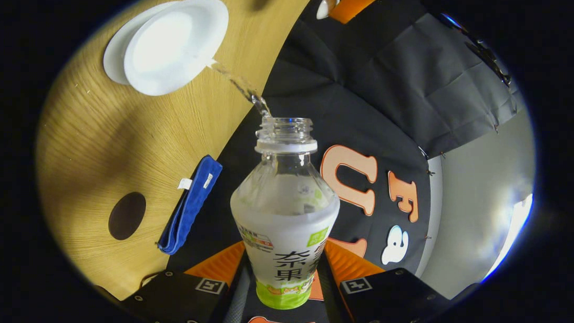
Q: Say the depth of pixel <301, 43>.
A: I'd say 25 in.
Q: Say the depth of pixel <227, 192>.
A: I'd say 20 in.
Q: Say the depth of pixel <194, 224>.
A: I'd say 17 in.
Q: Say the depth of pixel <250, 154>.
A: I'd say 23 in.
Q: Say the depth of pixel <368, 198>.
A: I'd say 24 in.
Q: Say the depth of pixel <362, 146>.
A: I'd say 27 in.
